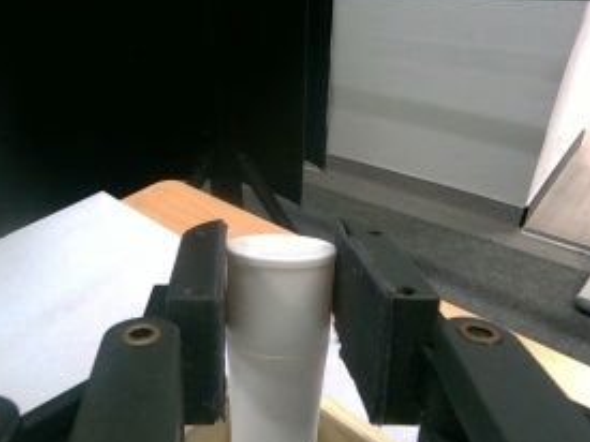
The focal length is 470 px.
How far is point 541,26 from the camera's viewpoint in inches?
52.67

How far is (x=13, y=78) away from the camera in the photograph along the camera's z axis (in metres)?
0.81

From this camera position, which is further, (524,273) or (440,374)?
(524,273)

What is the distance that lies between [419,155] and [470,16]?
1.560 ft

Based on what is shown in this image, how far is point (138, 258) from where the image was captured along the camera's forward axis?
433 millimetres

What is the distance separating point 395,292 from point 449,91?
1.61m

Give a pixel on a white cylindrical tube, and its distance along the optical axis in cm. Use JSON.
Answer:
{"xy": [275, 352], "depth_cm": 9.4}

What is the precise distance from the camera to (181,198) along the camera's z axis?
0.57m

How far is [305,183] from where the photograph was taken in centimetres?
190.9

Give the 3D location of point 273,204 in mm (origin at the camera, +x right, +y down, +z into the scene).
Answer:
(-71, -50, 1480)

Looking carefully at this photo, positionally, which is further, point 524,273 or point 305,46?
point 524,273

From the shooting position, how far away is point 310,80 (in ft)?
5.88

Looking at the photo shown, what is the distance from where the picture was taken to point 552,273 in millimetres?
1418

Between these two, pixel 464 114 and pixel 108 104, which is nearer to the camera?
pixel 108 104

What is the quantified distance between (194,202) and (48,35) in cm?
55.8

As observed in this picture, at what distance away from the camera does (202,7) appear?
1.18 meters

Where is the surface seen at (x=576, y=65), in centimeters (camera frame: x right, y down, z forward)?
(78.8, -43.9, 142.8)

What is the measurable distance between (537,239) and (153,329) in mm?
1677
